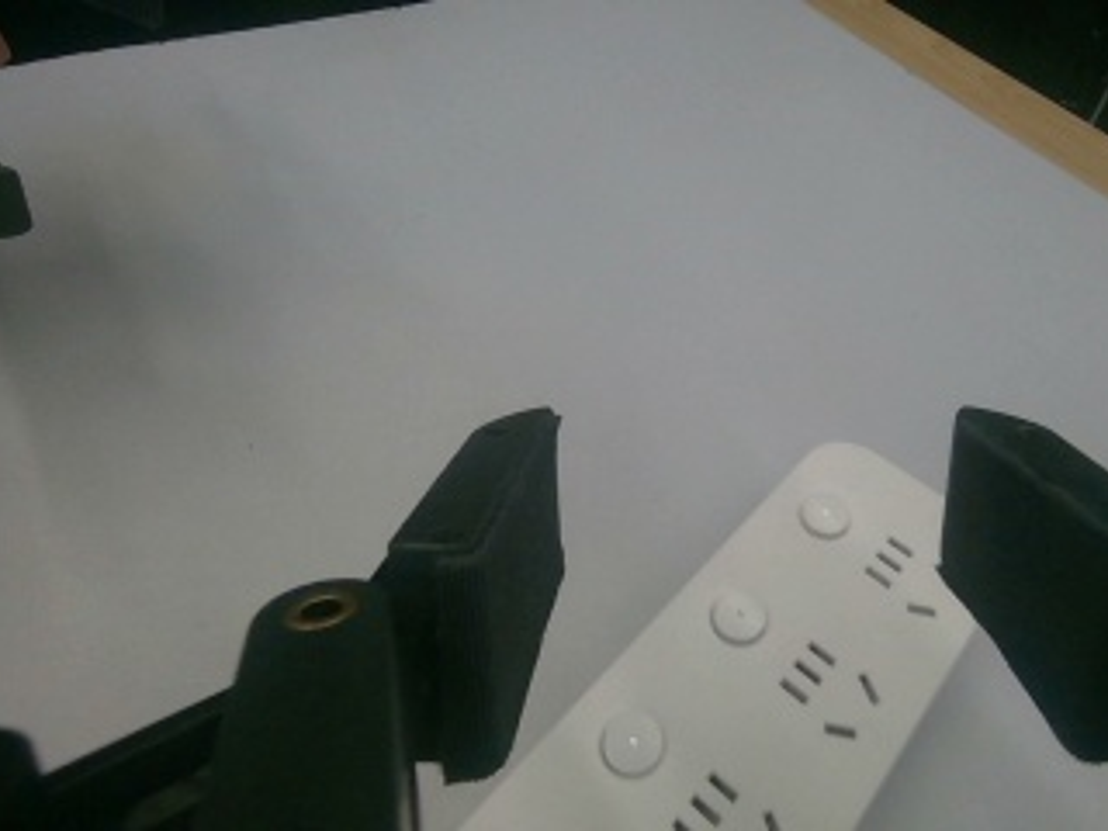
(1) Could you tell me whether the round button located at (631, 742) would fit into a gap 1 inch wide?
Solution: Yes.
